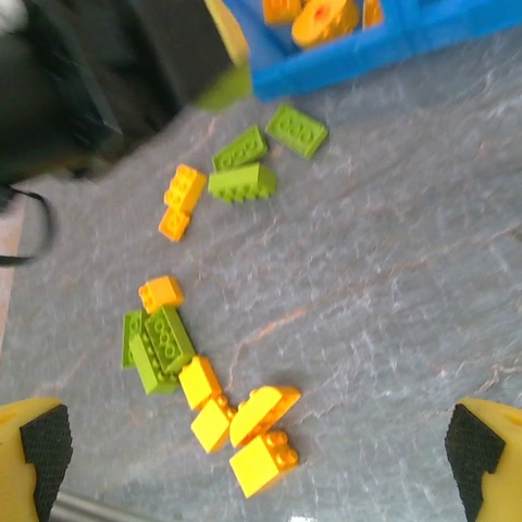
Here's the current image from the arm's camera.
Quick one: left or right to line the gripper up with the bright blue plastic bin at <418, 26>? Right.
Pretend the robot grabs the bright blue plastic bin at <418, 26> and brings it to the small orange plastic brick at <268, 457>. Does the gripper carry it left or right in the frame? Left.
Judging by the camera view, is the lime green brick at <250, 182> farther away than 46 cm from the gripper's fingertips, straight-line? Reply YES or NO. NO.
For moving the bright blue plastic bin at <418, 26> to the lime green brick at <250, 182>, state the direction in the image: up or down. Down.
For the gripper to avoid the small orange plastic brick at <268, 457>, is the correct image-space direction down or up? Up.
